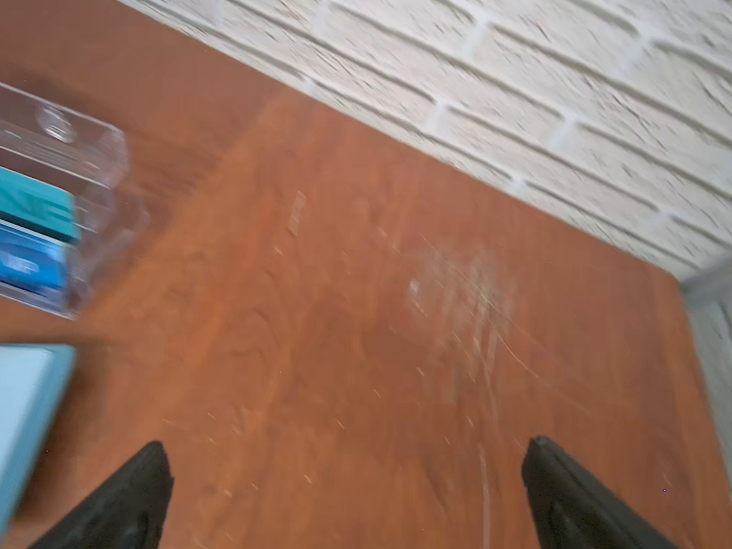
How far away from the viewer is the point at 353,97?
1.549 feet

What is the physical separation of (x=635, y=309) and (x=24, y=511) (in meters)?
0.594

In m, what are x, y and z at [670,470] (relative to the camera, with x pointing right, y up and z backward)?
(0.284, -0.171, -0.363)

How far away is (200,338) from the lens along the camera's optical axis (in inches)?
11.49

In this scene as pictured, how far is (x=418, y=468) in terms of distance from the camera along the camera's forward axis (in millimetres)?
297

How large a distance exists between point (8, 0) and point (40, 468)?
531mm

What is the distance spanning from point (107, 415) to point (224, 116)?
32.0 centimetres

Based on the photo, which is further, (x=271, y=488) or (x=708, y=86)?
(x=708, y=86)

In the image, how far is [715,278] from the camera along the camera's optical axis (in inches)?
19.47

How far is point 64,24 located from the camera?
41.4 cm

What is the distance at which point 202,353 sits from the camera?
0.287 meters

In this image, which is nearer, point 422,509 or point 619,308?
point 422,509

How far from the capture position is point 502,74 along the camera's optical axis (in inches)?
16.00

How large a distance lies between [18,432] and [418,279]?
0.326m

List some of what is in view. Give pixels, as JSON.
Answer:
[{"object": "clear acrylic rack", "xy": [66, 130]}]

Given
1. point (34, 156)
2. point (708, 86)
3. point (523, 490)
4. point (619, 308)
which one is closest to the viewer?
point (34, 156)

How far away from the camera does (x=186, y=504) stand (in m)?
0.241

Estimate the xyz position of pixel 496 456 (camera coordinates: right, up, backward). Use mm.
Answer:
(110, -144, -321)
